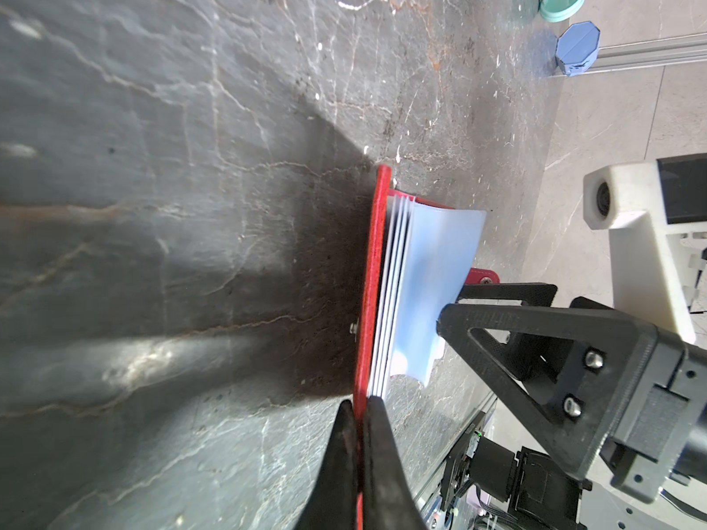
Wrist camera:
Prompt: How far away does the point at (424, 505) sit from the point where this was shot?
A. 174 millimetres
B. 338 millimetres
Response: B

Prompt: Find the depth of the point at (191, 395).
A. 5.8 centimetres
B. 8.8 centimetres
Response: B

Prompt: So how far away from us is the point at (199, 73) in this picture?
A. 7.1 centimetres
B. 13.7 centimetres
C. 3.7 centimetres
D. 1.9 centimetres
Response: A

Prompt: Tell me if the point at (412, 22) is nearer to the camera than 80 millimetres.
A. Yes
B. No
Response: B

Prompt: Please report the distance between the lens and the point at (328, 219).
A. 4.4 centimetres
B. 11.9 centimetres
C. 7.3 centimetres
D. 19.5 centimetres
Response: B

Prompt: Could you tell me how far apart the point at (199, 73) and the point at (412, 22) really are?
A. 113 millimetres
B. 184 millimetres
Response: A

